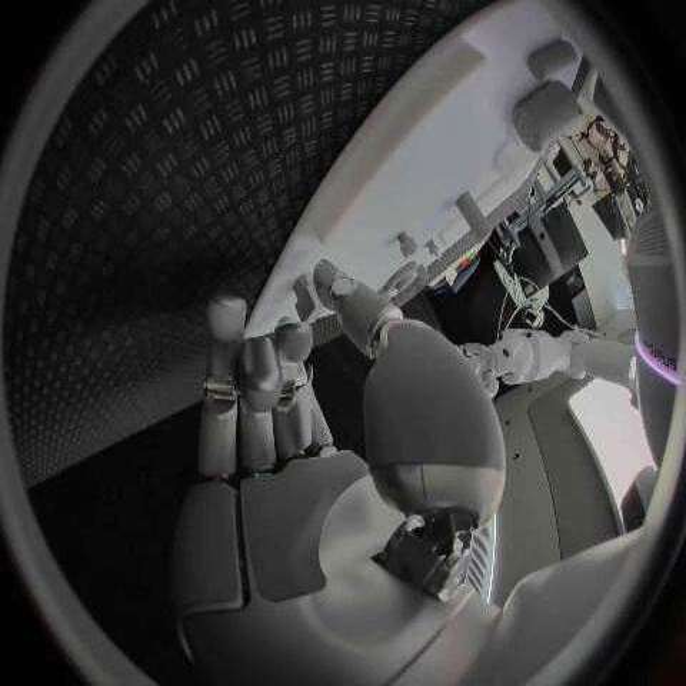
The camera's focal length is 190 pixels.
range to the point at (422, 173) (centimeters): 8.0
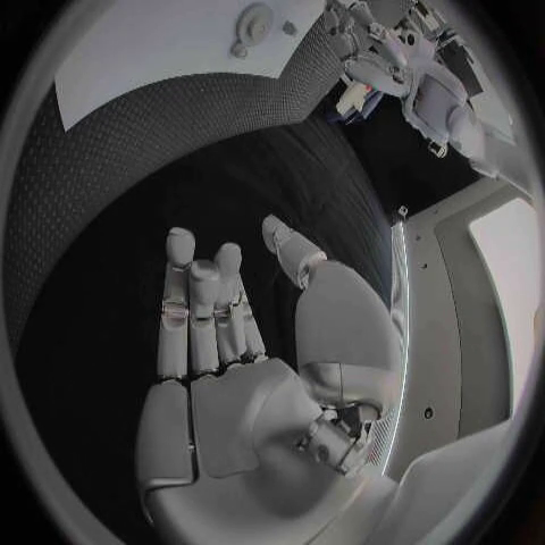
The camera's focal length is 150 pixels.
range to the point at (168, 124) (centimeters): 16.2
